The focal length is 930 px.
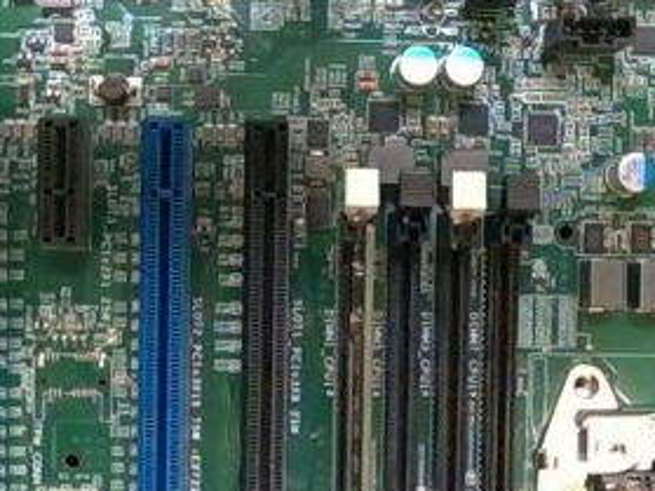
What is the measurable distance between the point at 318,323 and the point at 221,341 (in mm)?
20

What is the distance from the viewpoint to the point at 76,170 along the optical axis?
185mm

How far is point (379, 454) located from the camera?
0.191 m

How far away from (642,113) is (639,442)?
0.070 metres

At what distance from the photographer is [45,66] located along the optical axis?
0.191 metres

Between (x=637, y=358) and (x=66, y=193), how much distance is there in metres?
0.123

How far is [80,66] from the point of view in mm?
192

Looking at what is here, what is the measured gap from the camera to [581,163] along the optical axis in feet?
0.646

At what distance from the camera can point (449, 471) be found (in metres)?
0.192

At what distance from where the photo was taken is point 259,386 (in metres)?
0.187

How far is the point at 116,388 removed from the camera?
190 mm

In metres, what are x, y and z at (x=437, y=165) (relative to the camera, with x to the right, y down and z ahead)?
(0.023, -0.016, 0.194)

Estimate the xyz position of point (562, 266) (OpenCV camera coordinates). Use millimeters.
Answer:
(50, 5, 196)

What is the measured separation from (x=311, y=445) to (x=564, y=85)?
0.093 meters

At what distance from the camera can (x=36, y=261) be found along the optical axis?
0.190m

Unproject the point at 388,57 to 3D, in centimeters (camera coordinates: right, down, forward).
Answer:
(1.3, -3.9, 19.5)

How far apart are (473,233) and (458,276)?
0.034 ft

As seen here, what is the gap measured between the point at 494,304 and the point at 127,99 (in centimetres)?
8.7
